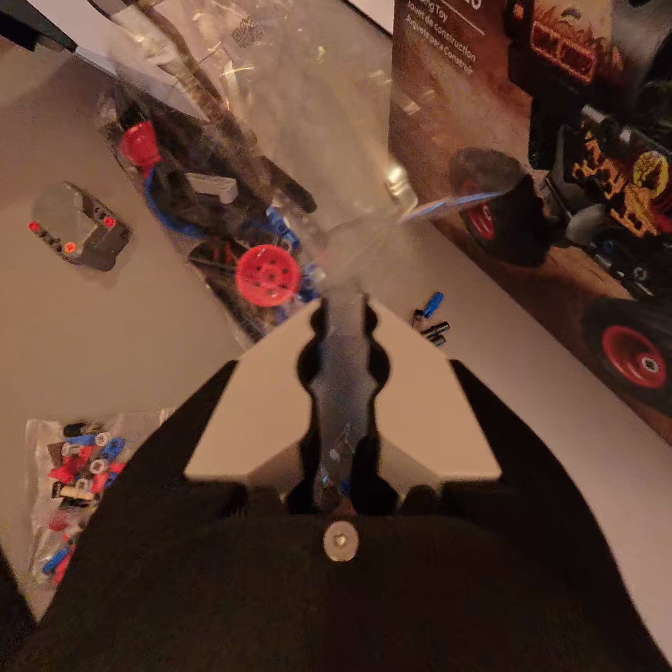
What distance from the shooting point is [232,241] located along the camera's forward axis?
0.176 meters

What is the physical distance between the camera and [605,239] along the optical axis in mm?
94

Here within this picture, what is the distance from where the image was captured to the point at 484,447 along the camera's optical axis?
68 mm

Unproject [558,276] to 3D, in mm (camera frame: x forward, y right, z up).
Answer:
(123, 92, 25)

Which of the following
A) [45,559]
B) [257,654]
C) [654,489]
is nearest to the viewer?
[257,654]

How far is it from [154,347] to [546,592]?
20.8cm

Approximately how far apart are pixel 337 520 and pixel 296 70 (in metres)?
0.259

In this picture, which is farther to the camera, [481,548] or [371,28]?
[371,28]

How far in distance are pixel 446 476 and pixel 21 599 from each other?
26.2 cm

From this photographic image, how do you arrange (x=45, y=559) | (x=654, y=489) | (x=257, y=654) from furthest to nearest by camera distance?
(x=45, y=559) → (x=654, y=489) → (x=257, y=654)

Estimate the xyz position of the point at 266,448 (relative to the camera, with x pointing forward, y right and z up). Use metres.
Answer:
(0.069, -0.015, -0.025)

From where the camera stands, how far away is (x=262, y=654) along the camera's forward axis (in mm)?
40

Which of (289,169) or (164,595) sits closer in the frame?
(164,595)

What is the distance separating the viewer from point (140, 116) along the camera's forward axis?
19.5cm

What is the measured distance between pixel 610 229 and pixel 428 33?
8.4 centimetres

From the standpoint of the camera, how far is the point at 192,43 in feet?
0.540

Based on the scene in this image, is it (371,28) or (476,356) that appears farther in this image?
(371,28)

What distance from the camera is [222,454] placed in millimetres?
68

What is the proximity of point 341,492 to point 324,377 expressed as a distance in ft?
0.201

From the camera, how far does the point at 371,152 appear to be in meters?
0.189

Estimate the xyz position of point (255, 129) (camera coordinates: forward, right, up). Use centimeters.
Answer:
(19.9, -5.2, 13.5)

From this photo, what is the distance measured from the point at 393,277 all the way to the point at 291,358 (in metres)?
0.104

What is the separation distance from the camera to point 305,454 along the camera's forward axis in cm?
7.2
